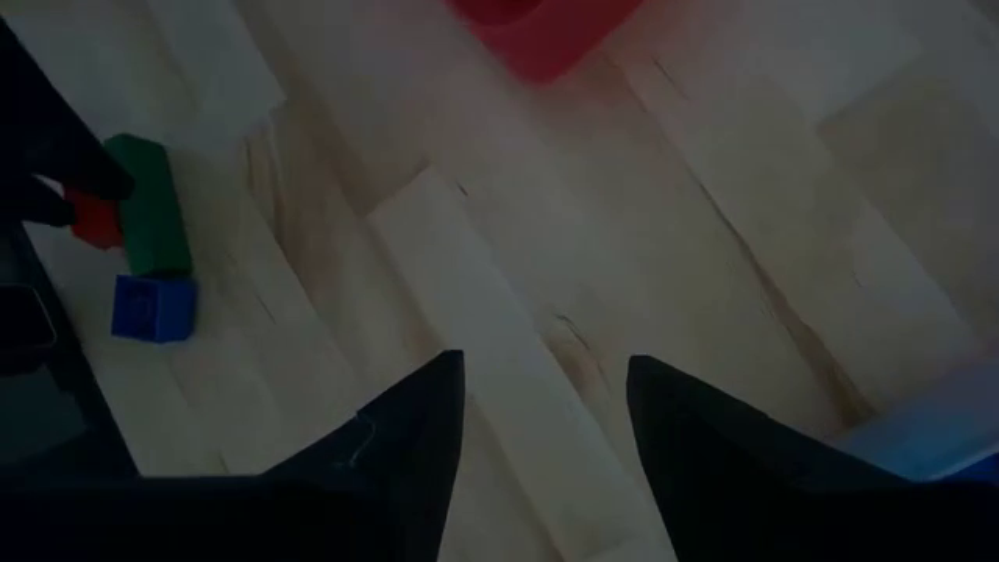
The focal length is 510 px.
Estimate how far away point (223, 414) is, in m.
0.27
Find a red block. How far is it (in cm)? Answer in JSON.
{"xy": [95, 228], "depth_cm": 26.1}
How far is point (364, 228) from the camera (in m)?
0.25
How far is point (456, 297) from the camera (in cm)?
24.0
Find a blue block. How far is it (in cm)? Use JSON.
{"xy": [153, 302], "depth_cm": 26.0}
